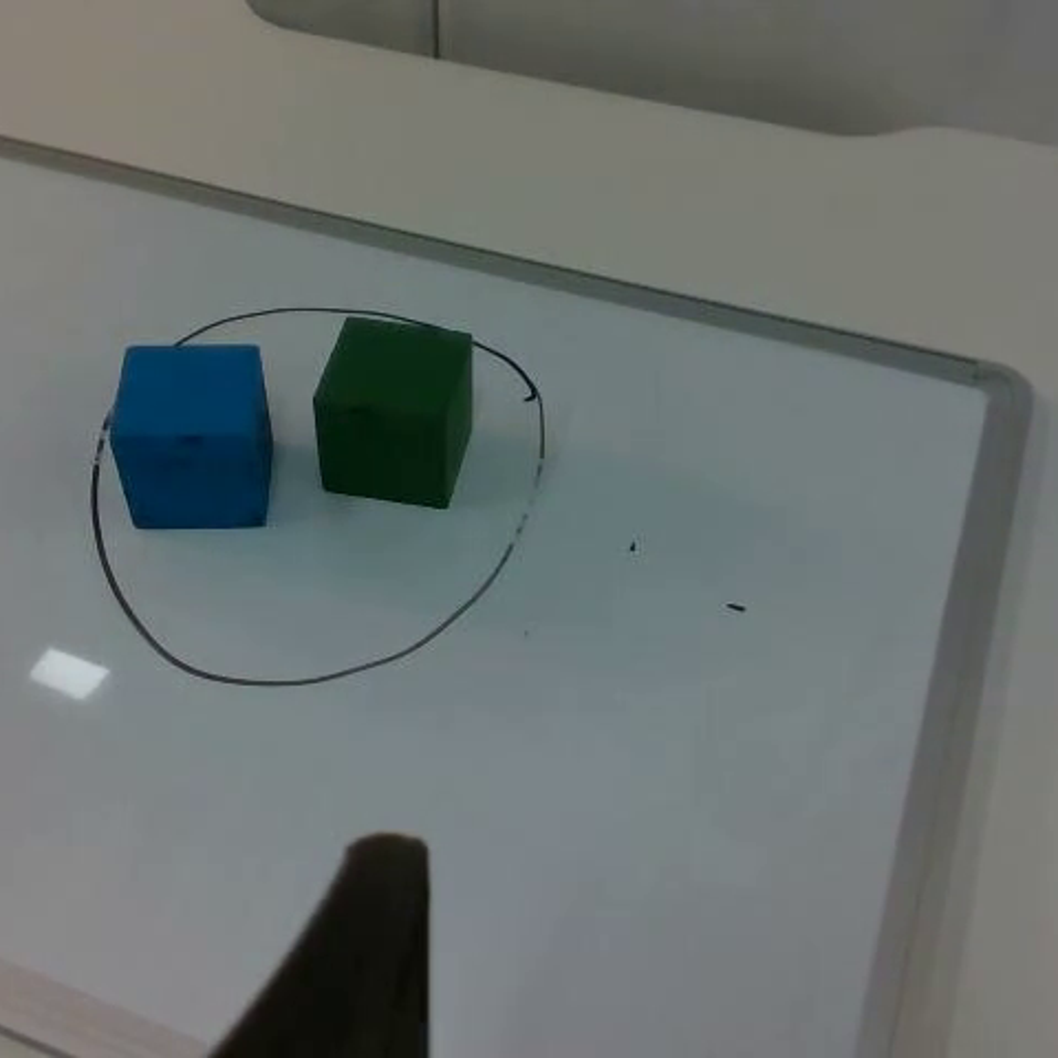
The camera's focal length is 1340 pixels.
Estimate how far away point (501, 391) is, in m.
0.555
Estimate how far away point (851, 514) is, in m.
0.507
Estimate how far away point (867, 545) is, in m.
0.496
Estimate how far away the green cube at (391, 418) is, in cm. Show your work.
Physical size ≈ 6.7 cm
Edge pixels: (380, 498), (405, 321)
Apparent size = √((405 - 380)² + (498 - 321)²) = 179 px
Distance = focal length × physical size / apparent size = 1340 × 6.7 / 179 = 50.2 cm
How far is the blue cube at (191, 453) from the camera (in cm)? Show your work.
Physical size ≈ 6.6 cm
Edge pixels: (191, 347), (191, 527)
Apparent size = 527 - 347 = 180 px
Distance = focal length × physical size / apparent size = 1340 × 6.6 / 180 = 49.1 cm
